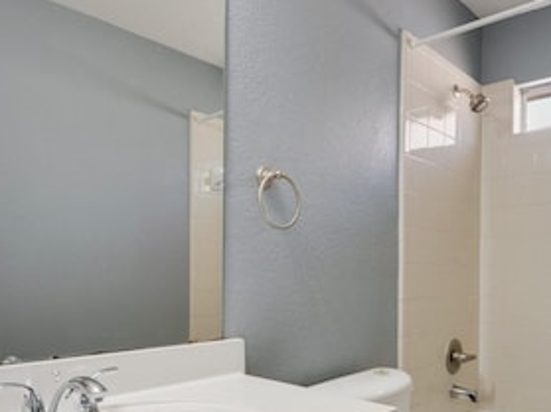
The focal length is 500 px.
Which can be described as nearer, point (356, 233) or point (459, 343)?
point (356, 233)

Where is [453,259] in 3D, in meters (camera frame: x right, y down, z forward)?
(0.82, 0.25, 2.24)

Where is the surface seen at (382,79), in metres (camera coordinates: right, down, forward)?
(0.41, -0.46, 1.95)

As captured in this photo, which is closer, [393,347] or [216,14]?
[216,14]

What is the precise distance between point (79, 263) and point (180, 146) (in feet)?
1.26

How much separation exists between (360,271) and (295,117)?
0.58m

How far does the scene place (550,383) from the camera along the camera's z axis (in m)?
2.12

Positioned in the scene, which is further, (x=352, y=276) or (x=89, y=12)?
(x=352, y=276)

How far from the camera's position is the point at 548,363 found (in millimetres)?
2144

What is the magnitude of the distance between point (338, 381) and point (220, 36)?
1.05m

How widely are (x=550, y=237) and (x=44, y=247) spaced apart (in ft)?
6.83

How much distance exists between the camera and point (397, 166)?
1.97 meters

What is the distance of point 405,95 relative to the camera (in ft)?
6.65

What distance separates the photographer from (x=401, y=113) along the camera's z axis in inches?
79.1

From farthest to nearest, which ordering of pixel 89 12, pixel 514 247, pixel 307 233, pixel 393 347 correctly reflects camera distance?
pixel 514 247, pixel 393 347, pixel 307 233, pixel 89 12

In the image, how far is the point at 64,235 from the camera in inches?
44.6

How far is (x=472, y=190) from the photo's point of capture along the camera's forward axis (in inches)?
95.5

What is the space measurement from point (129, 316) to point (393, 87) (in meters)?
1.35

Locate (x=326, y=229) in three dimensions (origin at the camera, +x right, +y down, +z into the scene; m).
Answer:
(0.18, 0.09, 1.64)

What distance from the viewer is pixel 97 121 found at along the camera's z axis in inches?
48.0

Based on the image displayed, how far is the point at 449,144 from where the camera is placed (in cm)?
227

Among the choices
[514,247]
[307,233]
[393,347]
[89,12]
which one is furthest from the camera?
[514,247]

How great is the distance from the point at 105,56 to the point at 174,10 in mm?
225
